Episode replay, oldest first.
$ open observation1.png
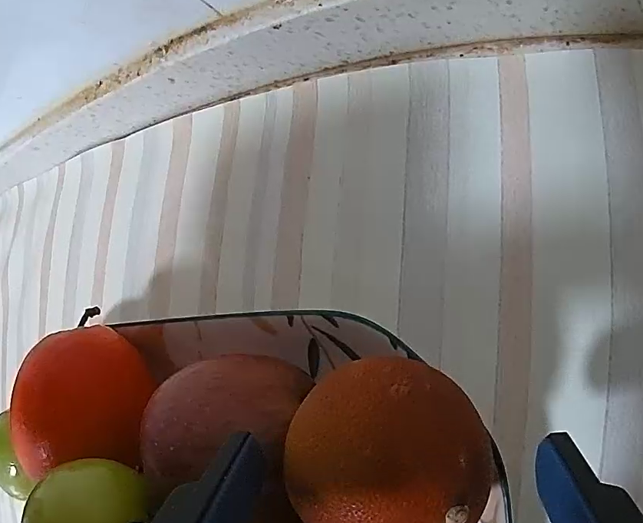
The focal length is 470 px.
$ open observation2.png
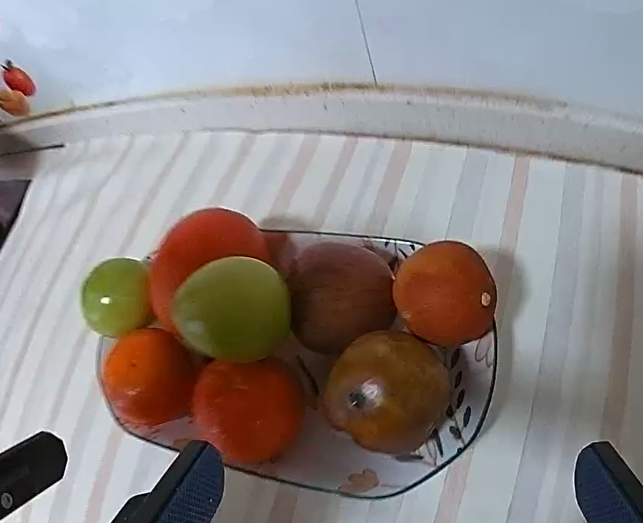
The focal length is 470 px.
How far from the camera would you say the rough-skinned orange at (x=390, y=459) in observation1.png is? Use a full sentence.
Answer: Judging by eye, the rough-skinned orange at (x=390, y=459) in observation1.png is 97 millimeters from the camera.
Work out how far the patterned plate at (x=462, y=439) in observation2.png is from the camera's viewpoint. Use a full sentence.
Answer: From where the picture was taken, the patterned plate at (x=462, y=439) in observation2.png is about 225 millimeters away.
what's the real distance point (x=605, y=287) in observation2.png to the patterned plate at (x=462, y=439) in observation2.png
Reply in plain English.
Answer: Straight-line distance, point (x=605, y=287) in observation2.png to the patterned plate at (x=462, y=439) in observation2.png: 143 millimeters.
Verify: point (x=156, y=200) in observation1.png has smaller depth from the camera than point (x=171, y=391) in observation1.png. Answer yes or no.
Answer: No
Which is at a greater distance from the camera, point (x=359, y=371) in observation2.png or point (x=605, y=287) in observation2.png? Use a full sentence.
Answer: Of point (x=359, y=371) in observation2.png and point (x=605, y=287) in observation2.png, the one sitting further away is point (x=605, y=287) in observation2.png.
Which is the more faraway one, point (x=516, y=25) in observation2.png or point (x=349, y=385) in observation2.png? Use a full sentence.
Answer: For point (x=516, y=25) in observation2.png versus point (x=349, y=385) in observation2.png, the deeper object is point (x=516, y=25) in observation2.png.
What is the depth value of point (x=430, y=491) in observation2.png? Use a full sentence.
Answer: Point (x=430, y=491) in observation2.png has a depth from the camera of 240 millimeters.
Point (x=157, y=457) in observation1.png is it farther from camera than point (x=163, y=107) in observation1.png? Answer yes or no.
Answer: No
